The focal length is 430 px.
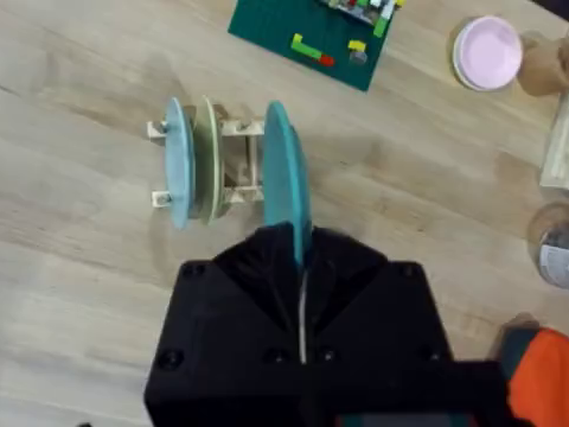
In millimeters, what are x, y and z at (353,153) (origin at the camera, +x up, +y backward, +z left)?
(67, -481, -77)

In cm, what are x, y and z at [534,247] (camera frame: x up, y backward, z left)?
(-4.3, -54.2, -31.8)

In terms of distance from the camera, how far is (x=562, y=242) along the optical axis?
0.513 metres

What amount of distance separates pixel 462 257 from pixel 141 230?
0.372 meters

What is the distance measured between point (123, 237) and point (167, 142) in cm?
10.7

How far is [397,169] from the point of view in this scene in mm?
494

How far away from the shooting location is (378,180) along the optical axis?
1.608 feet

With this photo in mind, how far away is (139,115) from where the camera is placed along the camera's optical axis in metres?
0.432

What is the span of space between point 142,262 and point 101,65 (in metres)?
0.196

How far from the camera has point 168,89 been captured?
1.426 ft

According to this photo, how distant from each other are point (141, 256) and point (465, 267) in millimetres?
375

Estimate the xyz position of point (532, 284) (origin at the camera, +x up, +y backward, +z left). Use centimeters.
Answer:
(-9.1, -54.8, -31.9)

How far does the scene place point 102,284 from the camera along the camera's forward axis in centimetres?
44.0

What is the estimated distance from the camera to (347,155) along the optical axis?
18.89 inches

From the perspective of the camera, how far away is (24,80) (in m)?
0.408

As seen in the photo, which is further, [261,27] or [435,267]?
[435,267]

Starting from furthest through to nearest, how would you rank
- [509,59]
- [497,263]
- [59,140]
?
[497,263] > [509,59] > [59,140]

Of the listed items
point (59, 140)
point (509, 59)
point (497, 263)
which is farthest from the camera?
point (497, 263)

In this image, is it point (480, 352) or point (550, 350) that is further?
point (480, 352)

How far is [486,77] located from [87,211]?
0.456 m

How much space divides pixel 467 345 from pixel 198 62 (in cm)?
45.8

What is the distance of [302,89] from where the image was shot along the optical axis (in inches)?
18.20
